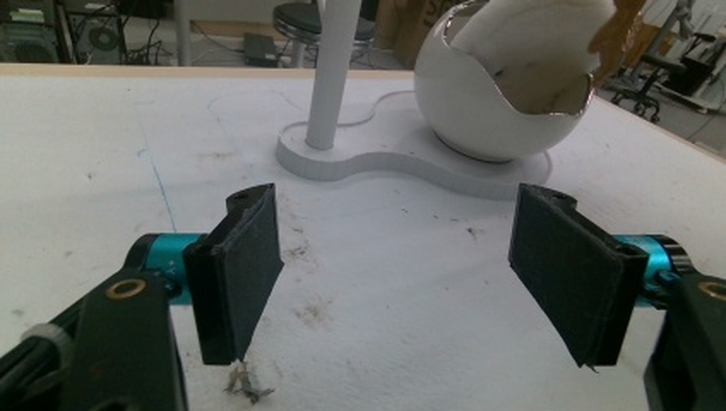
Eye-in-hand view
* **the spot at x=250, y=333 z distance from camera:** 8.4 centimetres
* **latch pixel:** can't see any latch
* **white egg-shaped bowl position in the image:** x=500, y=95
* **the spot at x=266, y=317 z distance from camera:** 16.7 centimetres
